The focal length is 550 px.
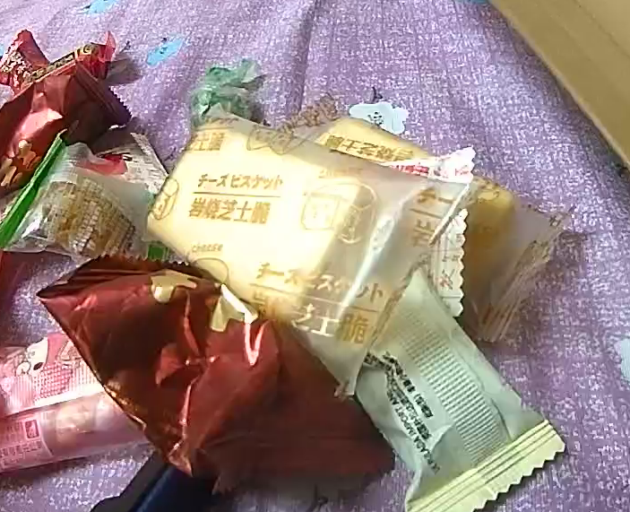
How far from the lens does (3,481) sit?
123 mm

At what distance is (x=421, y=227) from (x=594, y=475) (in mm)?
64

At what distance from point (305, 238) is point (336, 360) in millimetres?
25

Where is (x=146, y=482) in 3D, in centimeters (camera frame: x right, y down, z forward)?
(-3.3, 4.0, 9.2)

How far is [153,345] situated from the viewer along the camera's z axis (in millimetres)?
98

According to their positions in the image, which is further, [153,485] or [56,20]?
[56,20]

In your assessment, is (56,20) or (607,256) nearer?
(607,256)

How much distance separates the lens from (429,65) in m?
0.19

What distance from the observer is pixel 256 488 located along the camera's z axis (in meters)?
0.11

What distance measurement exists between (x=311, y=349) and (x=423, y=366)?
0.071 feet

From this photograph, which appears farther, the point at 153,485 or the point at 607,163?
the point at 607,163

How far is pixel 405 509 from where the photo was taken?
0.10 meters

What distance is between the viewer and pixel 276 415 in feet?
0.31

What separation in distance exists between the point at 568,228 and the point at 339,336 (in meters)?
0.08

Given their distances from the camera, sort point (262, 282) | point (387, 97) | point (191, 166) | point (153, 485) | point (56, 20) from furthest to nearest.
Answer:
point (56, 20) → point (387, 97) → point (191, 166) → point (262, 282) → point (153, 485)

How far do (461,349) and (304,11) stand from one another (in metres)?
0.18

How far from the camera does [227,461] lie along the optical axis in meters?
0.10

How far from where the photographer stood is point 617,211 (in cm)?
13.7

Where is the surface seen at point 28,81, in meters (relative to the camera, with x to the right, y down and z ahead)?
(-0.141, -0.081, 0.228)

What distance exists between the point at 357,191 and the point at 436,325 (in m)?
0.03

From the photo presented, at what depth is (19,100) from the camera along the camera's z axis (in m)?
0.17

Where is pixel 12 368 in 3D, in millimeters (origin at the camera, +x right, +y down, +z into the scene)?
(-78, 27, 122)

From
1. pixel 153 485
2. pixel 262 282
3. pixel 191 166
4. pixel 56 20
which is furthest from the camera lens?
pixel 56 20
